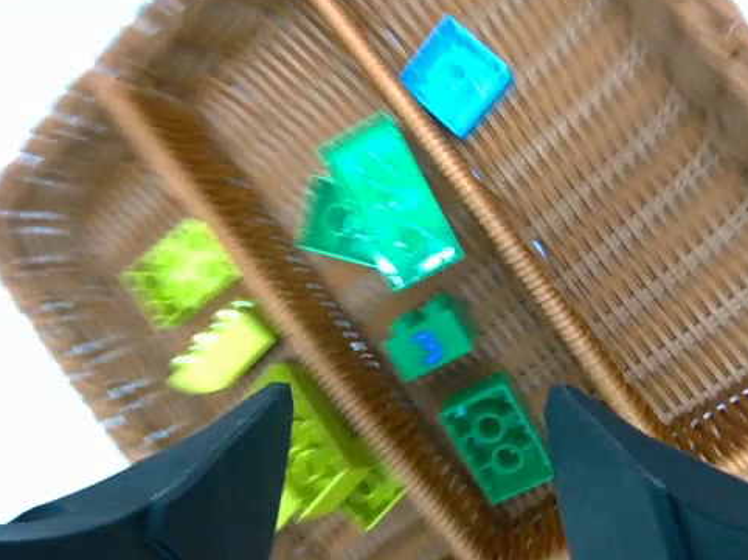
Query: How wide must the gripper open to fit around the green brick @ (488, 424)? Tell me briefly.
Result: I'd estimate 3.2 centimetres.
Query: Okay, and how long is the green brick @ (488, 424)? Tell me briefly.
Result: I'd put the green brick @ (488, 424) at 5.0 centimetres.
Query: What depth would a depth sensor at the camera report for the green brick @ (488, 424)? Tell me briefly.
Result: 26.4 centimetres.
